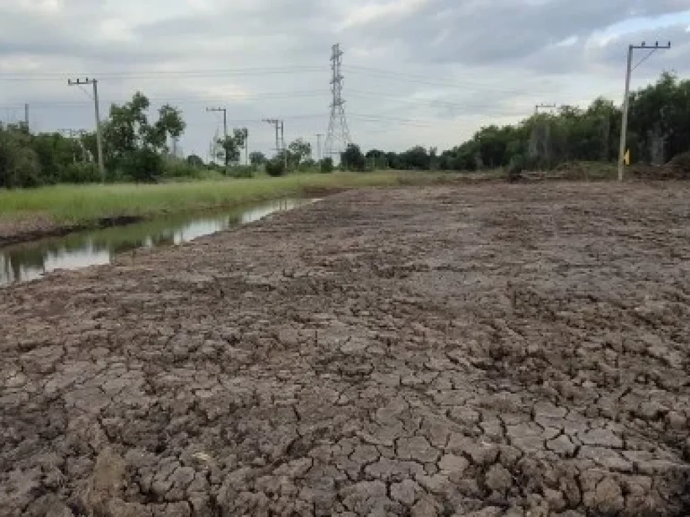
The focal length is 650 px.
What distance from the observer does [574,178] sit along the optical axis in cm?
3497

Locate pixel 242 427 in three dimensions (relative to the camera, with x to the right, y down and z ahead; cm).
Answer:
(-61, 101, 388)

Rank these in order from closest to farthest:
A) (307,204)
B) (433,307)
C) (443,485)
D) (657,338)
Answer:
(443,485), (657,338), (433,307), (307,204)

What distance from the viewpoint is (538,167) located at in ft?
149

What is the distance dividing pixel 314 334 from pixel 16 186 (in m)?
31.0

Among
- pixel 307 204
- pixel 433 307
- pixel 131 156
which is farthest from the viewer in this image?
pixel 131 156

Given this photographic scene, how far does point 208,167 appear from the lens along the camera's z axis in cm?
6519

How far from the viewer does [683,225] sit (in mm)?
12547

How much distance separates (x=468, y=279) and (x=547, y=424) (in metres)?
4.13

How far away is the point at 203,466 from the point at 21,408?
1.68 meters

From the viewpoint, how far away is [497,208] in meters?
17.7

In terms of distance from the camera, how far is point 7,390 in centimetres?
470

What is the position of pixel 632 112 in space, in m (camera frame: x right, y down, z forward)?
(20.12, -10.21, 45.25)

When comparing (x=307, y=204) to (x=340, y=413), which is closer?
(x=340, y=413)

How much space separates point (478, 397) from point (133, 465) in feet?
7.00

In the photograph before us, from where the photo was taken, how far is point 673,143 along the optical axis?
44.6 meters

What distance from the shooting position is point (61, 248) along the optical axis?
17750 mm

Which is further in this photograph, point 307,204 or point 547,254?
point 307,204

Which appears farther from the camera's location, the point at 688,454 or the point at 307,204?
the point at 307,204

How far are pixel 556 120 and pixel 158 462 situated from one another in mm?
61530

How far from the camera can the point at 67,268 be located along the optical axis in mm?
13086

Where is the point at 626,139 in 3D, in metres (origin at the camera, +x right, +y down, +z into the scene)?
(19.50, -8.22, 44.69)

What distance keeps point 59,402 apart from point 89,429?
0.60m
